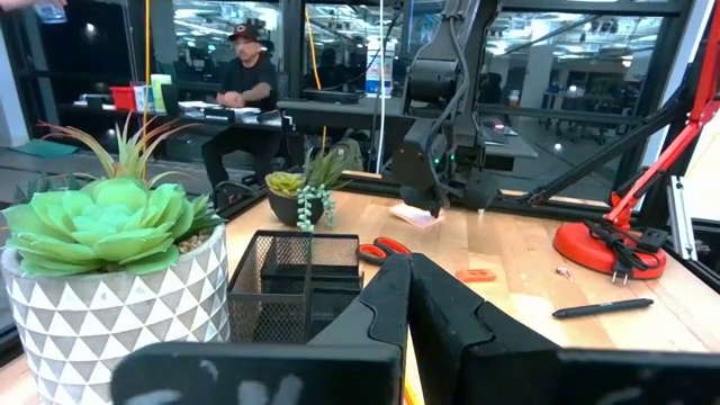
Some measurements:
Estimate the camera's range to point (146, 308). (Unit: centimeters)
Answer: 22.3cm
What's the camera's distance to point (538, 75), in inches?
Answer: 124.8in
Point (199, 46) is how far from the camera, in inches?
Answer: 134.8in
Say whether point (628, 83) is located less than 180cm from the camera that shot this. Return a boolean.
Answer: false
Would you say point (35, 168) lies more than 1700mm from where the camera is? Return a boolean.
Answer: true
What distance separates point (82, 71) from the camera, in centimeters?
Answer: 349.1cm
